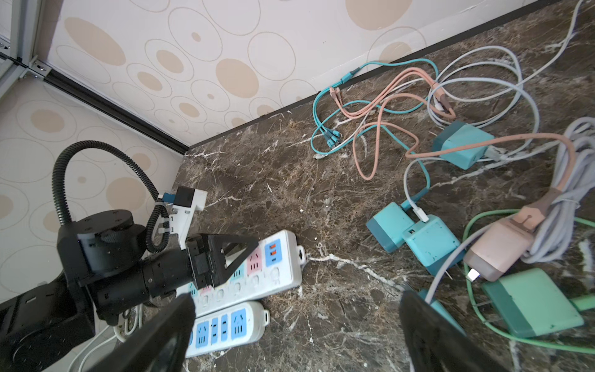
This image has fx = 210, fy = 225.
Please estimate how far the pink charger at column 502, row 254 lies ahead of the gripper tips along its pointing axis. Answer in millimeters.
69 millimeters.
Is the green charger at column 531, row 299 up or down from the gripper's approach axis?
It's down.
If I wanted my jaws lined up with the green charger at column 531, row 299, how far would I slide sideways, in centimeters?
Around 19.6 centimeters to the right.
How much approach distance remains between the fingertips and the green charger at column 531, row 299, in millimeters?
Looks like 50 millimeters.
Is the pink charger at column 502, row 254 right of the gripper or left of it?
The pink charger at column 502, row 254? right.
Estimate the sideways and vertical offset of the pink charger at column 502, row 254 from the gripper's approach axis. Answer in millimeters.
Move the gripper 176 millimeters to the right and 42 millimeters down.
